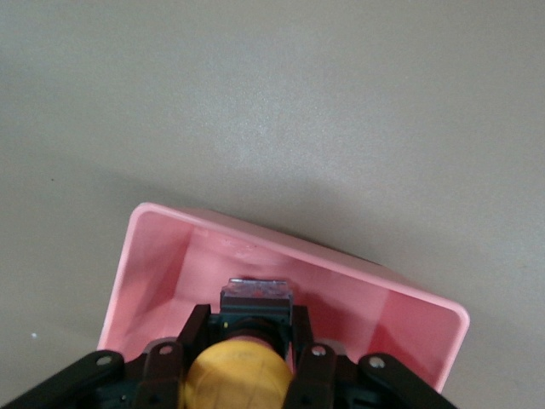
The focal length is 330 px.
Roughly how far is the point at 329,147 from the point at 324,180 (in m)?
0.019

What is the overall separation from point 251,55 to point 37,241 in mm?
182

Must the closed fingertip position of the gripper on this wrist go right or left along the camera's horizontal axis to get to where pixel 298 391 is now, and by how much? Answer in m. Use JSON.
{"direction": "right", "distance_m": 0.017}

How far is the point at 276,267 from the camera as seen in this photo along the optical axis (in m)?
0.204

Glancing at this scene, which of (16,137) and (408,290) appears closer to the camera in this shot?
(408,290)

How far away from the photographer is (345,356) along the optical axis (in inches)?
4.78

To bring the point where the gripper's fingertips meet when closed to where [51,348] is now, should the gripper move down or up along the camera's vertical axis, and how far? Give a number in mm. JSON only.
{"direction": "down", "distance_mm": 37}

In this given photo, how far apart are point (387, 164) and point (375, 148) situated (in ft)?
0.039

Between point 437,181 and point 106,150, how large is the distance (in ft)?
0.666

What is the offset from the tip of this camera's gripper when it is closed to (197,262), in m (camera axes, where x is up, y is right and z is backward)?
(0.024, -0.038, -0.042)

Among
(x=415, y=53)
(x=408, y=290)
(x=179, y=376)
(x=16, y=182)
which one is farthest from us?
(x=16, y=182)

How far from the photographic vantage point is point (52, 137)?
0.677ft

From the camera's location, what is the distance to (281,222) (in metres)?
0.203

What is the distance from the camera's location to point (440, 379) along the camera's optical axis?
133mm

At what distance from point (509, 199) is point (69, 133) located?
0.893 ft

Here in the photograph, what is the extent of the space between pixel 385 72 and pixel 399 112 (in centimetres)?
2.5

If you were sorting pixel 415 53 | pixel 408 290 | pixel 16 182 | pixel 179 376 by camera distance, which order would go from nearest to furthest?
pixel 179 376 → pixel 408 290 → pixel 415 53 → pixel 16 182

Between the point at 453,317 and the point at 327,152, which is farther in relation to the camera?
the point at 327,152

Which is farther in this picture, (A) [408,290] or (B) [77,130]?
(B) [77,130]

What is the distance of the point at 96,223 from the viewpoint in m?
0.210

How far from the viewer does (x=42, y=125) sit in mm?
206

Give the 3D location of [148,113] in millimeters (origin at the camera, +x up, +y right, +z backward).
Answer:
(57, -77, -202)

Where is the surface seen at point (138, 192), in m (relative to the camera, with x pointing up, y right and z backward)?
(0.009, -0.086, -0.207)

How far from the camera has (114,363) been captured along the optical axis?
108 millimetres

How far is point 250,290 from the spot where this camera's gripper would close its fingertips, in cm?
1.7

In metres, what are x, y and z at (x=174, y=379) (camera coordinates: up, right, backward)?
(-0.051, -0.029, -0.096)

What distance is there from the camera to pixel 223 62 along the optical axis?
19.6cm
